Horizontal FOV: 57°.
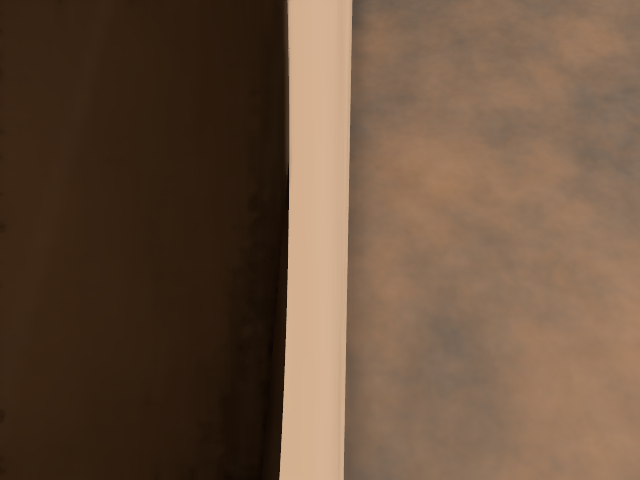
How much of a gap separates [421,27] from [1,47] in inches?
41.35

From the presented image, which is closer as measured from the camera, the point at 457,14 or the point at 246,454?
the point at 246,454

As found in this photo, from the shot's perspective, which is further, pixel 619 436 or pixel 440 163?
pixel 440 163

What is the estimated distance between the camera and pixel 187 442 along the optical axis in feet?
1.236

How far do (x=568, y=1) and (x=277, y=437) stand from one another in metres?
0.983

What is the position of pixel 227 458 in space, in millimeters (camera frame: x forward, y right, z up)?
(505, -80, -189)

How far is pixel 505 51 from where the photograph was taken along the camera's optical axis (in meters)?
1.076

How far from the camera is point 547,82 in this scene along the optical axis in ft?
3.389

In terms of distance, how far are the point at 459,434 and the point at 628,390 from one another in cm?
22.9

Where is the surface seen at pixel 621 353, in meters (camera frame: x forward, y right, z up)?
(0.777, 0.401, -0.151)

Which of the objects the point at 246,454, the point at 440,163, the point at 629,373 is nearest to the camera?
the point at 246,454

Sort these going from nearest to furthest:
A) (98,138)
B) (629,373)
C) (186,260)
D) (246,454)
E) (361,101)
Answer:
(98,138), (186,260), (246,454), (629,373), (361,101)

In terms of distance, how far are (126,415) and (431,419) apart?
54.4 cm

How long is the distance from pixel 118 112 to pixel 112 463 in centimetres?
15.4

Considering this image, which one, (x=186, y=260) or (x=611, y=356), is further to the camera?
(x=611, y=356)

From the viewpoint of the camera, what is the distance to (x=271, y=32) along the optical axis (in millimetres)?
734

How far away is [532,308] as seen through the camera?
81.4 cm

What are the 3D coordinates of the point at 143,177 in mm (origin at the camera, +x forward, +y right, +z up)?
(289, -87, 31)

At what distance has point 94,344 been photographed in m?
0.236

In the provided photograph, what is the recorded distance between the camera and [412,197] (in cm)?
91.7

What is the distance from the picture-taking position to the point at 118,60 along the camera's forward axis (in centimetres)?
25.5

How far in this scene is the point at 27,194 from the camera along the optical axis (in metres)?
0.185

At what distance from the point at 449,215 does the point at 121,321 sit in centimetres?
70.1
